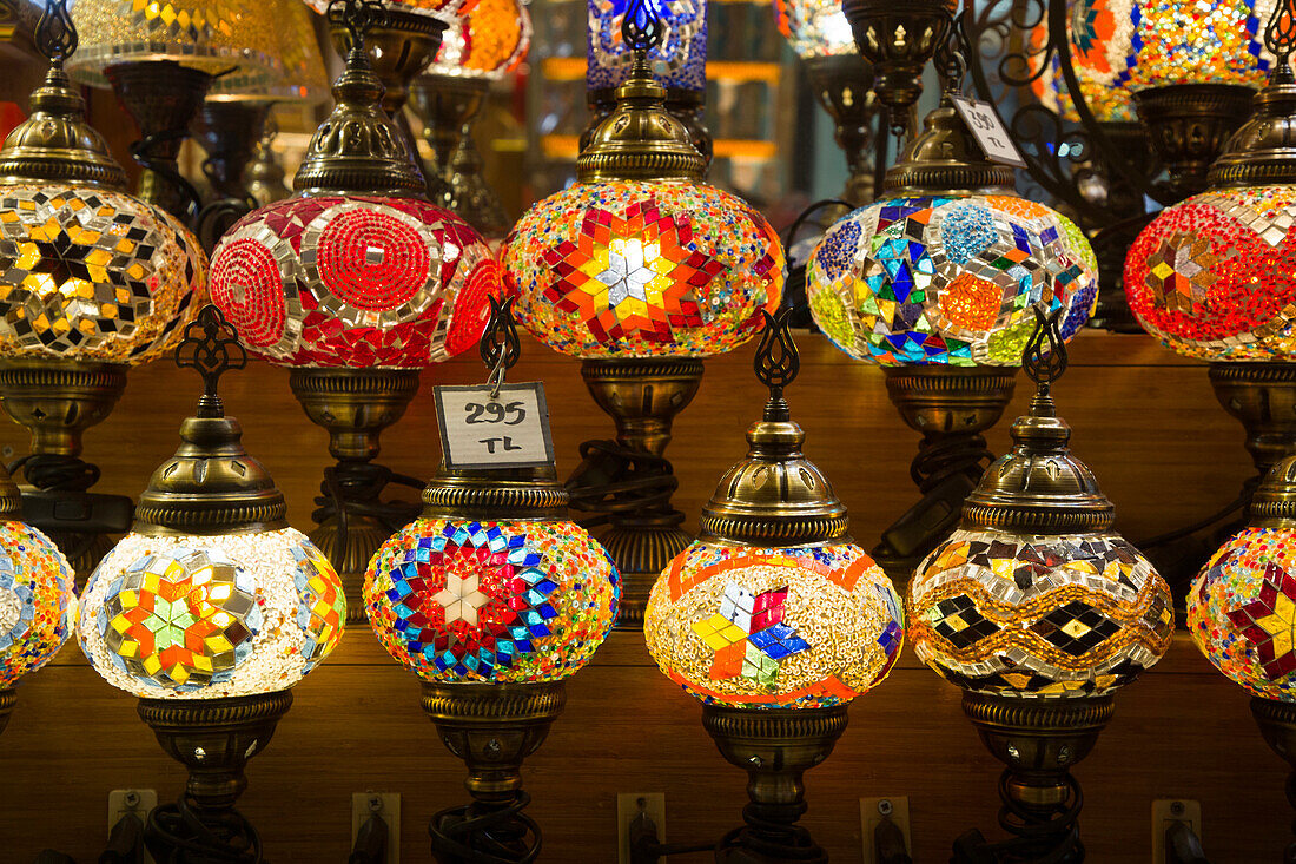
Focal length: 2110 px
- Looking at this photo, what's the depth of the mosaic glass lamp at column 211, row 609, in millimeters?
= 1079
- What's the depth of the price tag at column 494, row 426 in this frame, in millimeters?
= 1120
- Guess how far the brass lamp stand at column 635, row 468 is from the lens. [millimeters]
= 1301
